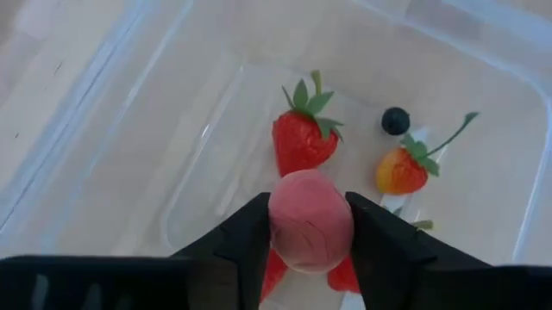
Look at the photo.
- Need depth of the small orange-red berry at (399, 171) from the camera.
- Roughly 146 millimetres.
- Quick one: depth of the dark blueberry at (396, 120)?
- Roughly 157 millimetres.
- Where along the depth axis is the point at (125, 220), counting from the camera?
- Roughly 150 millimetres.
